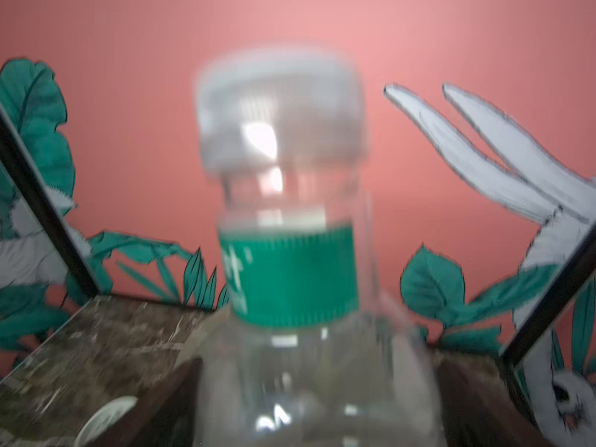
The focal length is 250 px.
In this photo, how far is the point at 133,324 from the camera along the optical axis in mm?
701

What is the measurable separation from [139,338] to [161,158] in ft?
1.41

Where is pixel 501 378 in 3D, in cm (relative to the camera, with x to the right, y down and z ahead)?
(48.2, 34.3, 54.2)

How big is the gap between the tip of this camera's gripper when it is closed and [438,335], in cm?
69.9

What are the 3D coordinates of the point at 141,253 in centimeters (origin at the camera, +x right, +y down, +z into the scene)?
(-42.1, 7.8, 71.7)

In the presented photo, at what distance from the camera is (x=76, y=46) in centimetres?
50.4

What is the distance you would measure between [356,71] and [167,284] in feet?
2.31

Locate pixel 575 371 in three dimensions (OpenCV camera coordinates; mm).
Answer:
(553, 276, 444)

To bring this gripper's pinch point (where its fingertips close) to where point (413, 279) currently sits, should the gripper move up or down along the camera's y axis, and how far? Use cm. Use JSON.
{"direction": "down", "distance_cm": 7.3}

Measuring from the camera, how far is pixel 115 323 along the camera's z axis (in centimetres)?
70.6

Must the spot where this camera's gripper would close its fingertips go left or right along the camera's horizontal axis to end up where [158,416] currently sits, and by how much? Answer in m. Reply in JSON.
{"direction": "left", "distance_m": 0.046}

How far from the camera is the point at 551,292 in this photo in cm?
49.9

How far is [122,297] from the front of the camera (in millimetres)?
792

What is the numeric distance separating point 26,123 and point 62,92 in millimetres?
133

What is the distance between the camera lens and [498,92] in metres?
0.38

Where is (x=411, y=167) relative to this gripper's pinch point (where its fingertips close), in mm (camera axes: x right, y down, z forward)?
(210, -152, 373)

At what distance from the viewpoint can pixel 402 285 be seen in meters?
0.59

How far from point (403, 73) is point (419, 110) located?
0.06 metres

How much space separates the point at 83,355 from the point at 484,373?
0.96 meters

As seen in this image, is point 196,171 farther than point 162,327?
No

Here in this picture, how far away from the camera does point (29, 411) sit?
54.1 centimetres

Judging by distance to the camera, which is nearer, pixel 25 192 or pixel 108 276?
pixel 25 192

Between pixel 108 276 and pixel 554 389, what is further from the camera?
pixel 108 276

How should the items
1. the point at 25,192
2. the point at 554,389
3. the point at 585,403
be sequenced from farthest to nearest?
1. the point at 25,192
2. the point at 554,389
3. the point at 585,403

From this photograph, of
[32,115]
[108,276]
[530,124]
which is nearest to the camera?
[530,124]

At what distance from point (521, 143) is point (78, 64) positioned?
2.679 feet

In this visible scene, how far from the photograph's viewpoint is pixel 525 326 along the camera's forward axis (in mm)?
557
